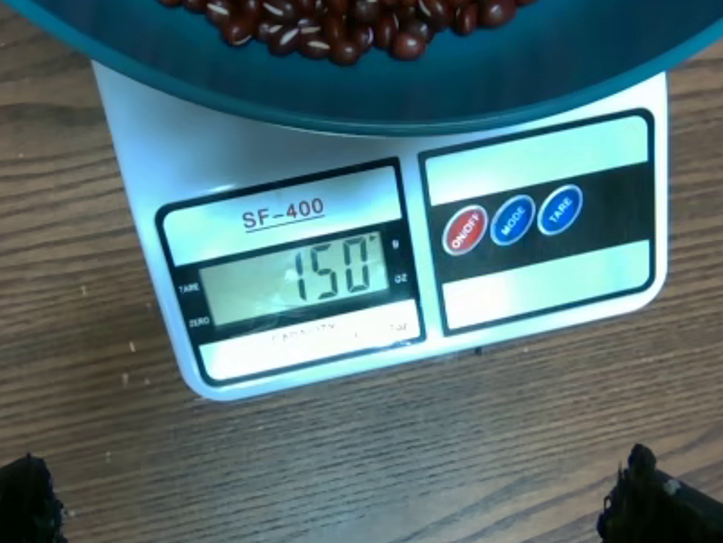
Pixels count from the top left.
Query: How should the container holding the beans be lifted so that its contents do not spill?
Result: It should be held firmly by opposite sides of its rim and lifted slowly while being kept level.
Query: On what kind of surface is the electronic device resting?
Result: It is resting on a brown surface with a visible wood grain.
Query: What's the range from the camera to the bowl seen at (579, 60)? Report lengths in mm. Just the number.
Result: 100
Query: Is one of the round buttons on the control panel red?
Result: Yes, the button labelled ON/OFF is red.
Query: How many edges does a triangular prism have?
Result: A triangular prism has nine edges.
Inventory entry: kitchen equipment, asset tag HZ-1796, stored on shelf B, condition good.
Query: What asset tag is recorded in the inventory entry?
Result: The recorded asset tag is HZ-1796.
